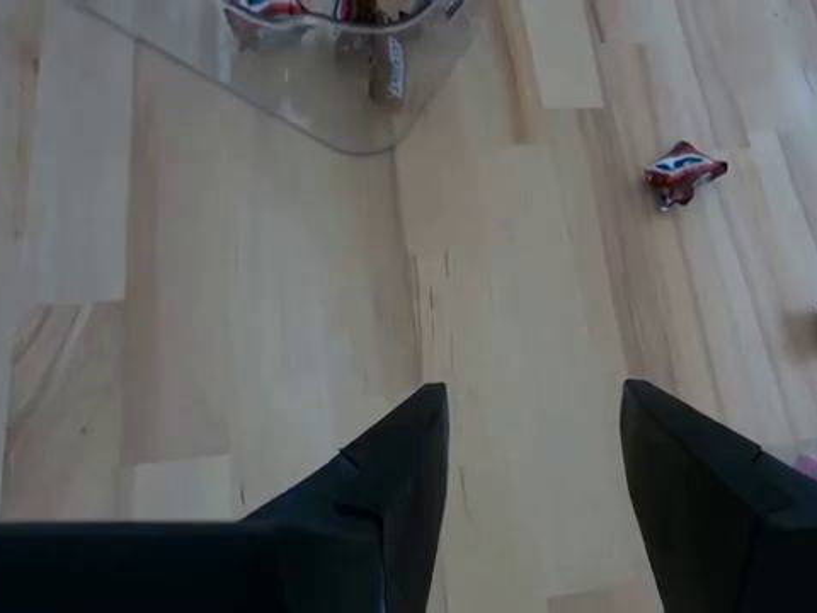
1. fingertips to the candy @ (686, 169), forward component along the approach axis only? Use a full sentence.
The forward offset of the candy @ (686, 169) from the gripper's fingertips along the approach axis is 23.2 cm.
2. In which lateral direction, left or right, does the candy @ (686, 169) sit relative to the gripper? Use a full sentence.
With respect to the fingers, the candy @ (686, 169) is located on the right.
